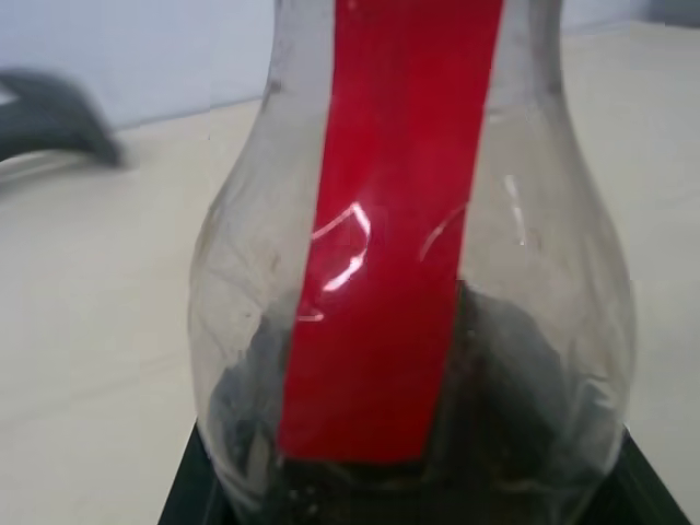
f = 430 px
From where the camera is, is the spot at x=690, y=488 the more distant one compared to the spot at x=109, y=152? no
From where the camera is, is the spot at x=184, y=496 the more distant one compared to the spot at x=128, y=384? no
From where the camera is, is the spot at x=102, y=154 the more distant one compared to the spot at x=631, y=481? yes
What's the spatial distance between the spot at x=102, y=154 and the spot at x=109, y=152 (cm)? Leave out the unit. 0.8
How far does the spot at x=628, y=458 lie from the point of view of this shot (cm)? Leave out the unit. 6.3
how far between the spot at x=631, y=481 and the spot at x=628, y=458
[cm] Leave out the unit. 0.3
